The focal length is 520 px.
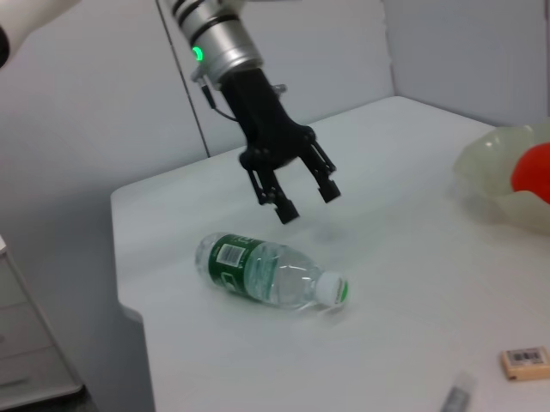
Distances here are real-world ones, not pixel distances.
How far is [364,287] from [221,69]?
0.255 metres

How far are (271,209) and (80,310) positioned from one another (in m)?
0.522

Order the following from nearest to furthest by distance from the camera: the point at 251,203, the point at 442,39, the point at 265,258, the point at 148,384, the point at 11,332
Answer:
the point at 265,258, the point at 251,203, the point at 442,39, the point at 148,384, the point at 11,332

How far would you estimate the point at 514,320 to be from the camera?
17.31 inches

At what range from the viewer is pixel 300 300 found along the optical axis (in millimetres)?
505

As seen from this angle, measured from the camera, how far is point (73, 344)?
1059 mm

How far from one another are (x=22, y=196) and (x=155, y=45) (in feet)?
1.144

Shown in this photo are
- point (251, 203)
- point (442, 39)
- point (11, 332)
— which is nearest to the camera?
point (251, 203)

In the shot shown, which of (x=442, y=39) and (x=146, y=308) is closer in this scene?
(x=146, y=308)

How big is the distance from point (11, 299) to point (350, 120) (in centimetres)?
102.3

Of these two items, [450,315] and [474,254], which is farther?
[474,254]

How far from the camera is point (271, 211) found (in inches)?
28.60

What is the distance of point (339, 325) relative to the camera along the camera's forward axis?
48.4cm

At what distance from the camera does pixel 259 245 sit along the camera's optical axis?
533 millimetres

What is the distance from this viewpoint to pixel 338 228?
643 mm

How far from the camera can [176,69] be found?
915mm

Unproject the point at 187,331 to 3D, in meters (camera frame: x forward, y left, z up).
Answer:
(0.529, 0.094, -0.126)

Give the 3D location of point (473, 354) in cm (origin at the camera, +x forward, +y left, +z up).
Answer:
(41.8, -15.4, -11.7)

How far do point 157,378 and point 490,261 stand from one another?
337 mm

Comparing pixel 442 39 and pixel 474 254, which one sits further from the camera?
pixel 442 39

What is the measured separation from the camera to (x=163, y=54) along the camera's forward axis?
89.8 cm

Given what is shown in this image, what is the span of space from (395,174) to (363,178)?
46 mm

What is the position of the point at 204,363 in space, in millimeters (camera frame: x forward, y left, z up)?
(481, 70, -144)
